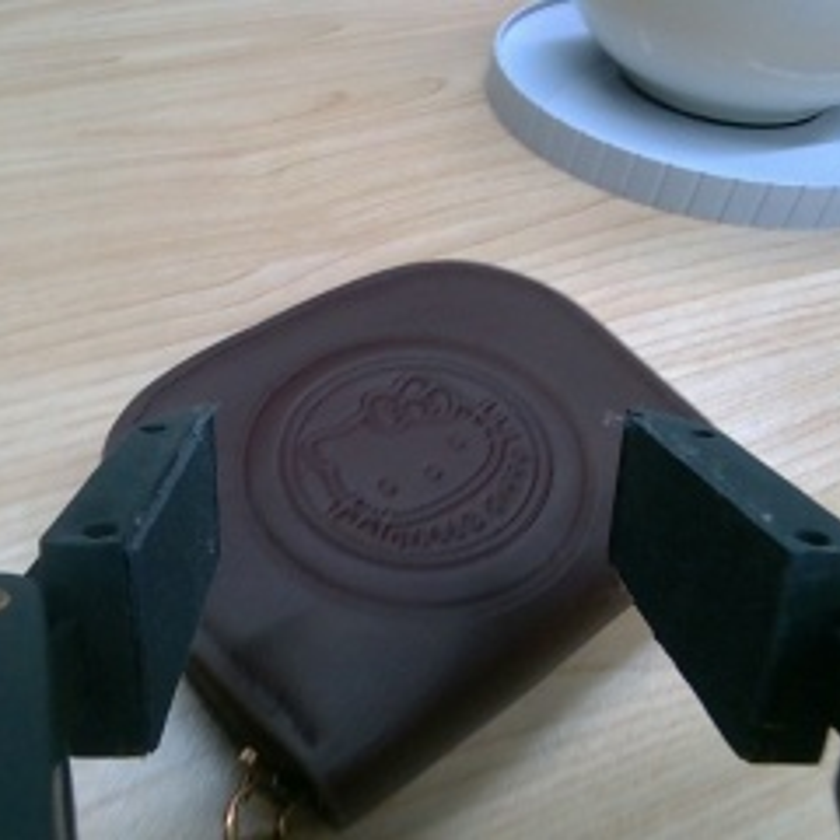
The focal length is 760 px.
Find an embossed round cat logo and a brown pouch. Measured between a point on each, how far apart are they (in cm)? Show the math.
Embossed round cat logo: pixel (411, 442), depth ≈ 13.9 cm
Brown pouch: pixel (421, 397), depth ≈ 14.6 cm
Difference in the image plane ≈ 0.9 cm
Depth difference = 14.6 - 13.9 = 0.7 cm
Straight-line distance = √(difference in the image plane² + depth difference²) = √(0.9² + 0.7²) = 1.1 cm
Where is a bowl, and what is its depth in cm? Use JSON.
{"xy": [754, 61], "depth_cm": 22.3}
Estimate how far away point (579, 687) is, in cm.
13.7
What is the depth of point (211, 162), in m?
0.25
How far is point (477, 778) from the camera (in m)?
0.13
